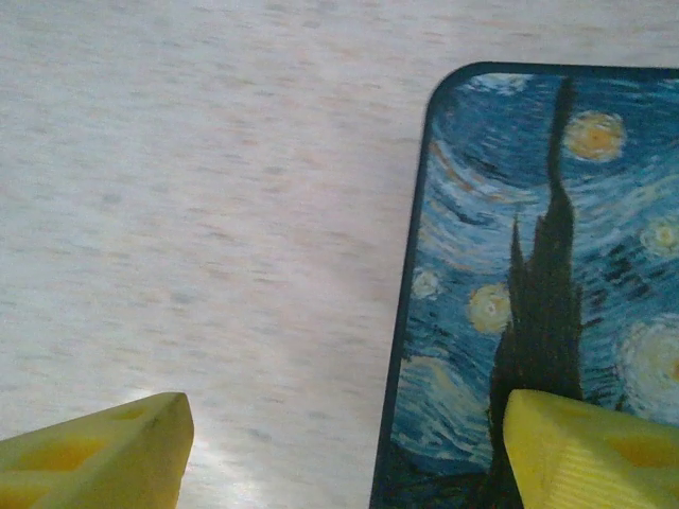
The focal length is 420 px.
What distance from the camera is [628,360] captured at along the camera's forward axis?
0.292 ft

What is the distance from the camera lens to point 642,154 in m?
0.092

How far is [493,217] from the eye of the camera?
0.097 m

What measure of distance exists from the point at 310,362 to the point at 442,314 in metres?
0.094

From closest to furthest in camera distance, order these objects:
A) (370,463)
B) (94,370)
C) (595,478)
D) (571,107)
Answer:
(595,478) → (571,107) → (370,463) → (94,370)

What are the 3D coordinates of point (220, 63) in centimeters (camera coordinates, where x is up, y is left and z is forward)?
(9.7, 6.0, 20.4)

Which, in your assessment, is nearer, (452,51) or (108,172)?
(452,51)

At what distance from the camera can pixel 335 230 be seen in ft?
0.599

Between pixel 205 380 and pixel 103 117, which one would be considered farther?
pixel 103 117

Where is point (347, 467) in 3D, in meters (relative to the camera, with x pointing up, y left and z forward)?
(-0.085, -0.003, 0.169)

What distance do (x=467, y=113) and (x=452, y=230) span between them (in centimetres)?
2.9

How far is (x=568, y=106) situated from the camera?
0.315 ft

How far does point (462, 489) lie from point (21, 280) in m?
0.227

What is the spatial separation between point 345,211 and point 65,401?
16.2cm

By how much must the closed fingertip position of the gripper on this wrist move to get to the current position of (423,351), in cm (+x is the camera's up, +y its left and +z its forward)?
(1.3, -1.8, 0.3)

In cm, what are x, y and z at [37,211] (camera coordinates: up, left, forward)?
(2.5, 15.7, 21.3)

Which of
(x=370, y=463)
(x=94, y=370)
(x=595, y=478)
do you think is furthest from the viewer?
(x=94, y=370)

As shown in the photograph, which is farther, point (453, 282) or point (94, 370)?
point (94, 370)

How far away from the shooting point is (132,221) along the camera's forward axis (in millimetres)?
202

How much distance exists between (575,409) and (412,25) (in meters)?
0.174

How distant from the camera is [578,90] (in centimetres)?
9.6

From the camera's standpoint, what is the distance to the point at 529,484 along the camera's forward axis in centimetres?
8.2

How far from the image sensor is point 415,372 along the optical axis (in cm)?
9.6

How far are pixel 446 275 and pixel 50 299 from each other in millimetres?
202

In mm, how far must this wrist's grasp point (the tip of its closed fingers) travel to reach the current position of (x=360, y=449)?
88

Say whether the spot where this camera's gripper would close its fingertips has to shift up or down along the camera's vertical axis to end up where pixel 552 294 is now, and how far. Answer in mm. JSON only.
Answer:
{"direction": "up", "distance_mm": 27}

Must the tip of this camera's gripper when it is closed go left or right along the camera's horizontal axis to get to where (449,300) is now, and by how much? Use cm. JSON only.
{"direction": "right", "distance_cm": 2.4}
